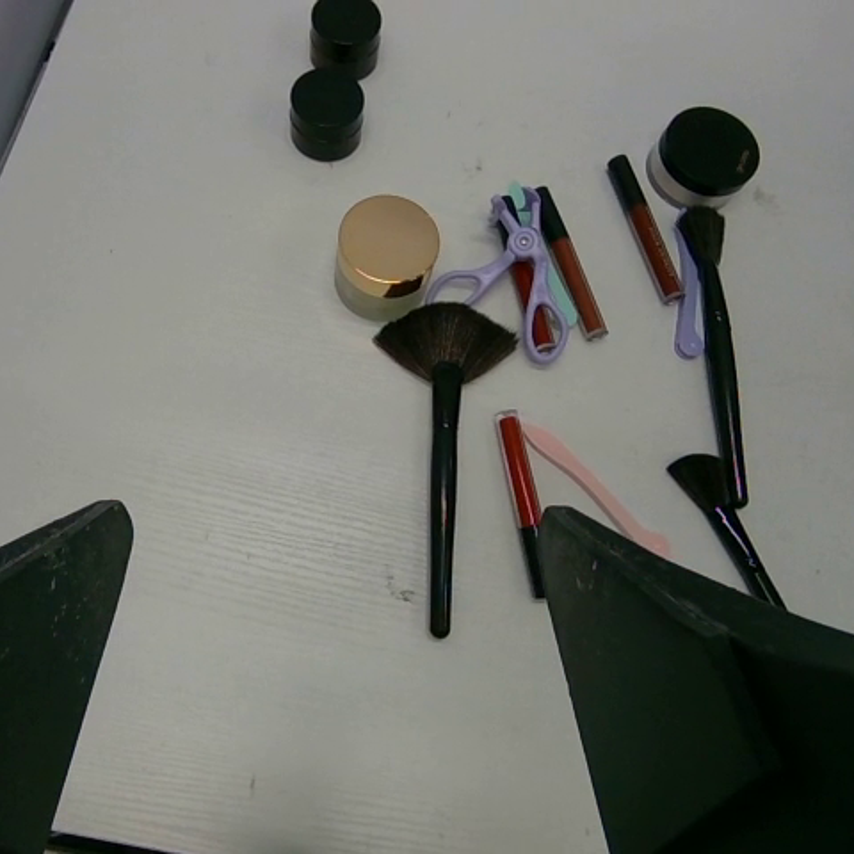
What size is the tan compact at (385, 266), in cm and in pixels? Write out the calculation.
True span ≈ 6.8 cm
Edges: (381, 321), (392, 197)
Span in the image = √((392 − 381)² + (321 − 197)²) = 124 px
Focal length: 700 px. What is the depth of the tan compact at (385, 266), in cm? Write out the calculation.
Depth = focal length × true span ÷ span in the image = 700 × 6.8 ÷ 124 = 38.4 cm
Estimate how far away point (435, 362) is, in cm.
39.3
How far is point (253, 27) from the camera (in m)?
0.463
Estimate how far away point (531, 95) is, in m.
0.464
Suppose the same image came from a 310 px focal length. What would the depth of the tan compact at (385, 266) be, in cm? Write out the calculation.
Depth = focal length × true span ÷ span in the image = 310 × 6.8 ÷ 124 = 17.0 cm
